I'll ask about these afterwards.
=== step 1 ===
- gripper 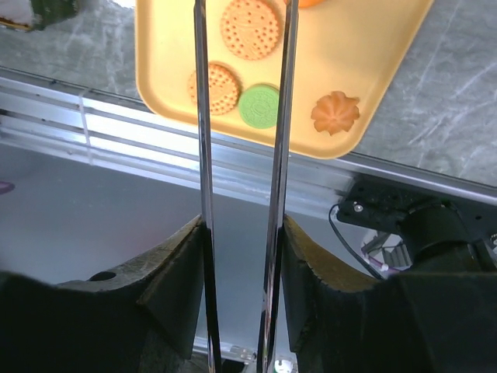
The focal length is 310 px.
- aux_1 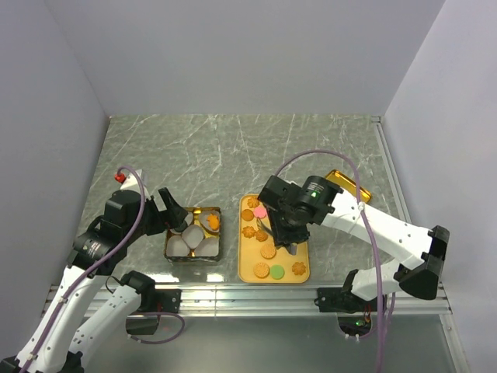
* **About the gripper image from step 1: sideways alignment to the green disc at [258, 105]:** 8 mm right
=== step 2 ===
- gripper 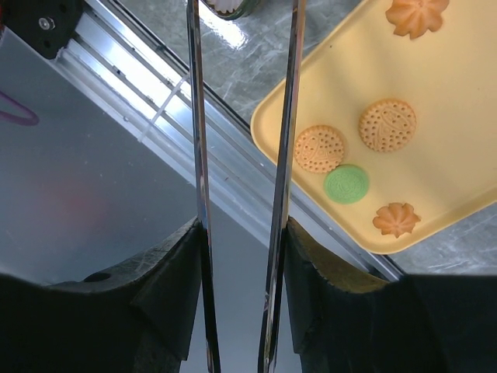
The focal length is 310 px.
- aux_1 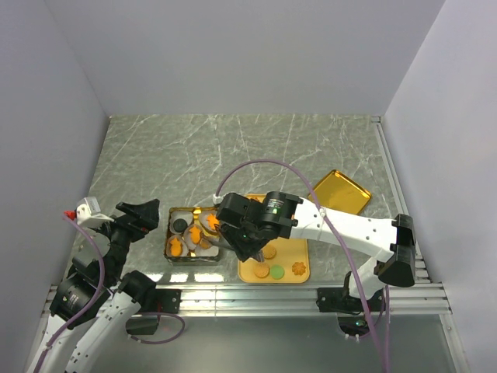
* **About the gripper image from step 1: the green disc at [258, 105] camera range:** 290 mm
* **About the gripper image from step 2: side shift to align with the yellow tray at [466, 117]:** 189 mm right
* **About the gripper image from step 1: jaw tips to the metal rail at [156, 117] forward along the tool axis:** 179 mm
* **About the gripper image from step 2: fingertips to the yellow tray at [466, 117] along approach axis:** 134 mm
